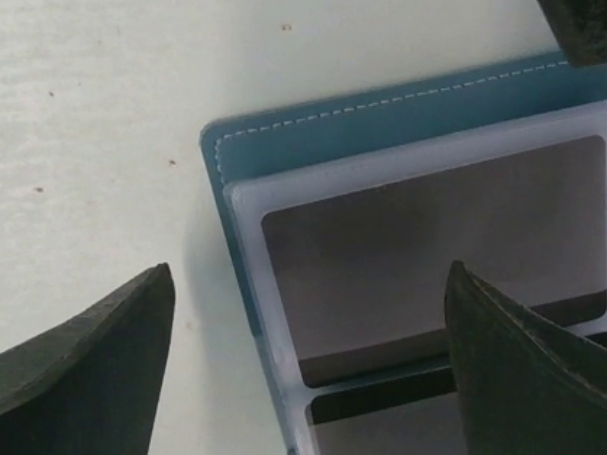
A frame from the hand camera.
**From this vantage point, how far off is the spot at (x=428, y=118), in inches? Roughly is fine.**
Somewhere near 6 in.

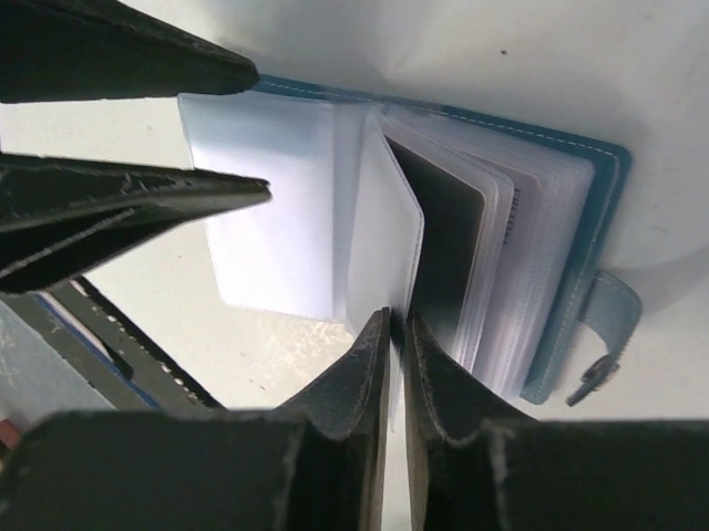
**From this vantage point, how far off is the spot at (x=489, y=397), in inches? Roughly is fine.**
Somewhere near 3 in.

